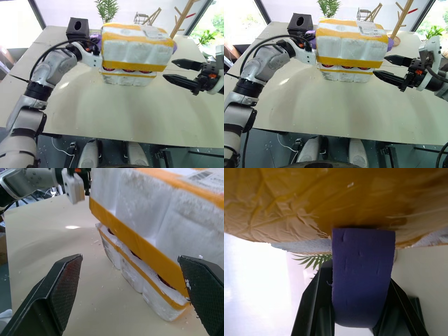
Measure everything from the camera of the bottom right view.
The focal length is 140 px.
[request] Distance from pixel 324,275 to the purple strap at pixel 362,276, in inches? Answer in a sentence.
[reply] The distance separating the purple strap at pixel 362,276 and pixel 324,275 is roughly 0.8 inches.
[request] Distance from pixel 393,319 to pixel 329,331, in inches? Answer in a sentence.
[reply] The distance separating pixel 329,331 and pixel 393,319 is roughly 1.1 inches.
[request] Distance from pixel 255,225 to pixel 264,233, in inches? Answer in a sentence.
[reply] The distance separating pixel 264,233 and pixel 255,225 is roughly 0.3 inches.
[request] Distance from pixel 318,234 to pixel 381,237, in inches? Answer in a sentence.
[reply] The distance separating pixel 381,237 and pixel 318,234 is roughly 1.2 inches.
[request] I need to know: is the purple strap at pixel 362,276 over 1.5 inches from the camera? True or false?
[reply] true
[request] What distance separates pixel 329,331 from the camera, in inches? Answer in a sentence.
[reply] Seen from the camera, pixel 329,331 lies at a depth of 2.3 inches.
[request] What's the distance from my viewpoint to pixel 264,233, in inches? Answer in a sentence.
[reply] Along the camera's viewing axis, pixel 264,233 is 2.8 inches out.
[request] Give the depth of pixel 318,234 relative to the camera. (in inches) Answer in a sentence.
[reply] The camera's distance to pixel 318,234 comes out to 2.7 inches.
